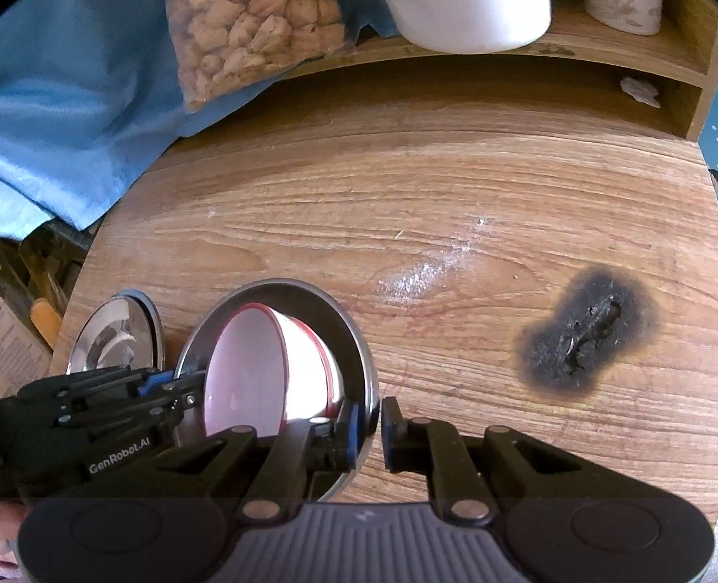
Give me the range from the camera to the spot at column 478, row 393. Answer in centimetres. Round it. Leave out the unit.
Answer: 17
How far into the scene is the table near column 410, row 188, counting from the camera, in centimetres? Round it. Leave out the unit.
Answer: 24
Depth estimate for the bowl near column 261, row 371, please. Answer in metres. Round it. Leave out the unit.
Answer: 0.15
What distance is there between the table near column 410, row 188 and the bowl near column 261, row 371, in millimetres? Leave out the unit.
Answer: 164
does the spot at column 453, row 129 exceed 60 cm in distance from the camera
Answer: no
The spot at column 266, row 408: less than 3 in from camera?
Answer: no
